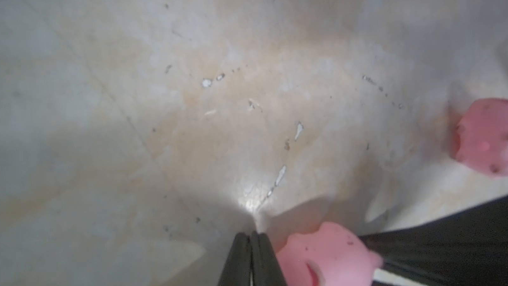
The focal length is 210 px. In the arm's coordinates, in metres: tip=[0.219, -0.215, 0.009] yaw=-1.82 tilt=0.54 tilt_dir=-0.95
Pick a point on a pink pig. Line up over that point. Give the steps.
Pink pig: at (327, 262)
Spot straight below the gripper: (243, 236)
Offset right in the image: about 0.024 m
Offset up in the image: about 0.000 m
Image right, in the arm's axes = (cos(yaw), sin(yaw)) = (cos(-1.82), sin(-1.82)) = (-0.247, -0.969)
Image up, in the arm's axes = (-sin(yaw), cos(yaw)) = (0.969, -0.247)
Move = offset right * image right + offset up * image up = 0.024 * (-0.247, -0.969) + 0.000 * (0.969, -0.247) = (-0.006, -0.023) m
Goal = tip + move = (0.219, -0.215) + (-0.006, -0.023) = (0.213, -0.238) m
Distance to move = sqrt((-0.006)^2 + (-0.023)^2) = 0.024 m
Lined up before the move (within 0.02 m)? 0.024 >= 0.02, so no
